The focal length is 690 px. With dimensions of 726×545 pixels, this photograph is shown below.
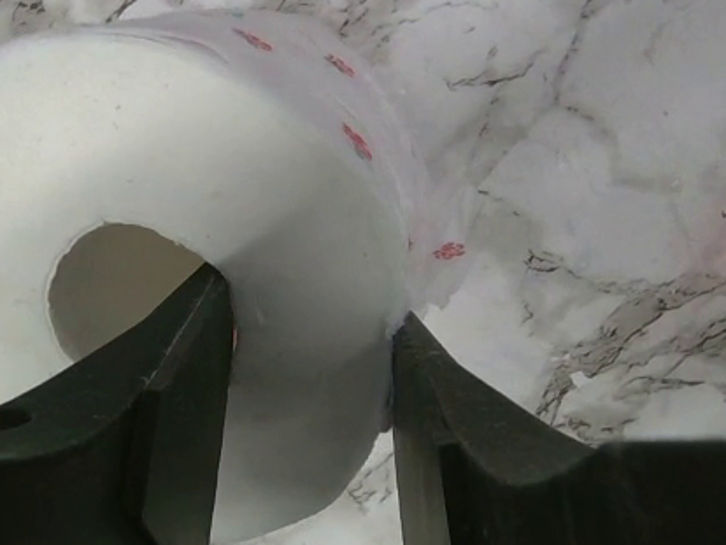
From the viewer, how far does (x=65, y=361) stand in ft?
0.454

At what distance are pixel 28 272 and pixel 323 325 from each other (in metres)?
0.058

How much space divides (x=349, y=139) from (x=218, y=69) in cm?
2.8

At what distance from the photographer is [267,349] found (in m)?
0.115

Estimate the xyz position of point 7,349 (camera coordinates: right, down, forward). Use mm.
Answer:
(-72, 16, 138)

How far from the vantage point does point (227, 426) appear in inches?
3.28

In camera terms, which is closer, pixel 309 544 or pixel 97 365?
pixel 97 365

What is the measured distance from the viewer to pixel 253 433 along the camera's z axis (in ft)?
0.280

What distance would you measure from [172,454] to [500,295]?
0.660 feet

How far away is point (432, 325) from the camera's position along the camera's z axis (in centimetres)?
26.3

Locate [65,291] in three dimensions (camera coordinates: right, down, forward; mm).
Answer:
(-59, 4, 135)

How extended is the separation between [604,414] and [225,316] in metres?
0.199

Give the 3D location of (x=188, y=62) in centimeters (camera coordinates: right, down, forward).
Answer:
(-3.0, -3.6, 11.4)

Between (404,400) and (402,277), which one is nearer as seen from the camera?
(404,400)

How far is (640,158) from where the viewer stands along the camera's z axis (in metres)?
0.244

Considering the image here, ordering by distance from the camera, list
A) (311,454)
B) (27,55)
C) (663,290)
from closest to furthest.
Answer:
(27,55)
(311,454)
(663,290)

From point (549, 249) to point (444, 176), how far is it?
0.048 meters

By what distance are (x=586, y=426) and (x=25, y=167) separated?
0.230 meters

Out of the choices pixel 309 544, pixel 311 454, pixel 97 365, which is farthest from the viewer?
pixel 309 544

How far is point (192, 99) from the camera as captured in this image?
4.58 inches

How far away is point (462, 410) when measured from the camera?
0.090 meters

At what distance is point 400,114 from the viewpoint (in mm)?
238
